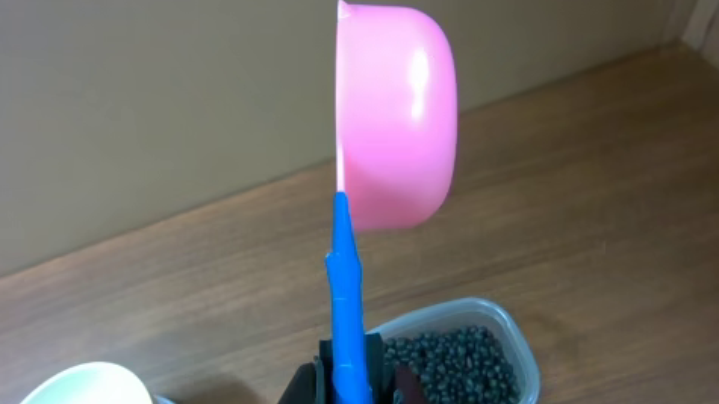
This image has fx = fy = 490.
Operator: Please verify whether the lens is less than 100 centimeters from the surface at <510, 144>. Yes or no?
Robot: Yes.
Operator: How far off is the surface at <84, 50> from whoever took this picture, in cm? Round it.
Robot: 49 centimeters.
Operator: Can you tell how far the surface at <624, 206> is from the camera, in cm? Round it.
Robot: 56 centimeters.
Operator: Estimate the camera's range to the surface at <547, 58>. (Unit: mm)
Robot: 657 millimeters.
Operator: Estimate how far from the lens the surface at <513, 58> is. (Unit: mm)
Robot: 642 millimeters.
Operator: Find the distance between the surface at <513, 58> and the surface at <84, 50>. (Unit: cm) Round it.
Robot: 50 centimeters.
